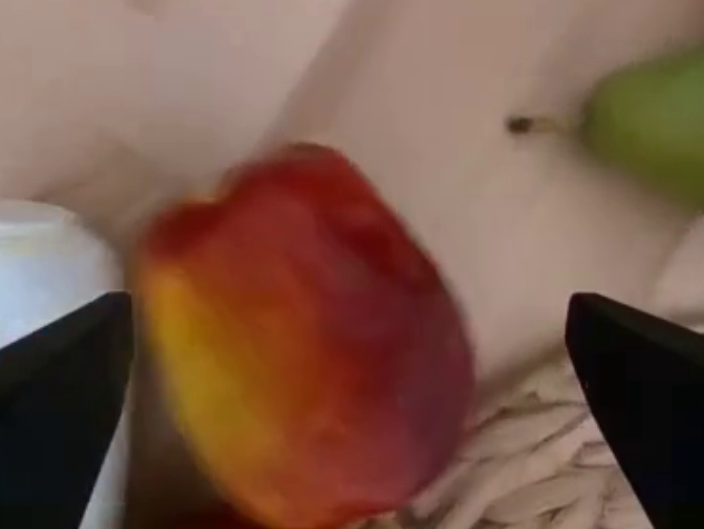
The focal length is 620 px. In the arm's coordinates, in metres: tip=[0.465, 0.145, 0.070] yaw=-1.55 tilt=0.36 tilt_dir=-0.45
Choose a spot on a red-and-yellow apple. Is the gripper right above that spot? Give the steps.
Red-and-yellow apple: pixel (307, 341)
Going straight down, the gripper lands at: (349, 306)
Gap right in the picture ~ -0.008 m
Gap up in the picture ~ -0.007 m
Picture right, in the arm's axes = (cos(yaw), sin(yaw)) = (cos(-1.55), sin(-1.55)) = (0.021, -1.000)
Picture up, in the arm's axes = (-sin(yaw), cos(yaw)) = (1.000, 0.021)
Move = gap right * picture right + gap up * picture up = -0.008 * (0.021, -1.000) + (-0.007) * (1.000, 0.021) = (-0.007, 0.008) m
Goal = tip + move = (0.465, 0.145) + (-0.007, 0.008) = (0.458, 0.153) m
Length of the move = sqrt((-0.007)**2 + 0.008**2) = 0.011 m
Lined up (within 0.02 m)? 0.011 < 0.02, so yes
